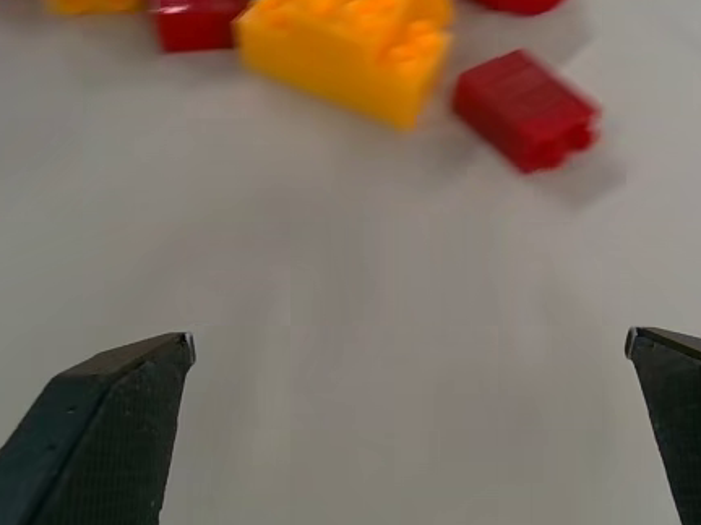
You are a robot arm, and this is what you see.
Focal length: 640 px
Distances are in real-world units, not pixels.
| the spot at pixel (696, 388) ↔ the spot at pixel (158, 473) distance | 72 mm |
| farther one between the spot at pixel (279, 341) and the spot at pixel (696, 388) | the spot at pixel (279, 341) |
| measured depth of the spot at pixel (528, 78) | 216 mm |
| camera distance the spot at pixel (495, 162) minus the spot at pixel (46, 459) | 156 mm |
| viewer distance to the spot at pixel (158, 488) | 86 mm |
